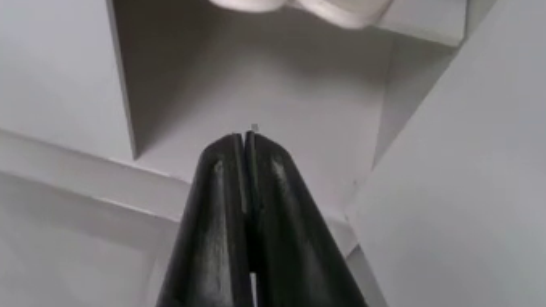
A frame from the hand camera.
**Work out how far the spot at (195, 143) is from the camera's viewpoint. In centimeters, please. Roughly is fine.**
71 cm

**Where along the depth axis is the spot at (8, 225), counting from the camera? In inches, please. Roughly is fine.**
31 in

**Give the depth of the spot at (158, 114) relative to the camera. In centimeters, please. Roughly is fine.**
72 cm

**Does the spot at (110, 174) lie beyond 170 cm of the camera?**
no

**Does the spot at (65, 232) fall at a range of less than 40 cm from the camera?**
no

